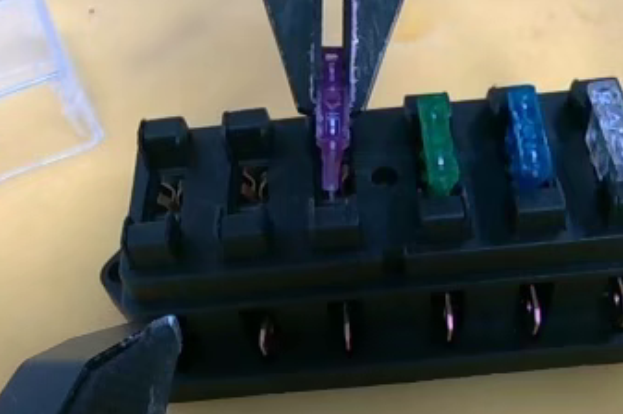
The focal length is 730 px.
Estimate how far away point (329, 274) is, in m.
0.124
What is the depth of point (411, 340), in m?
0.137
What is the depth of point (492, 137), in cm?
13.7
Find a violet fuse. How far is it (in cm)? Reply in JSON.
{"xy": [329, 121], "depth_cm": 12.5}
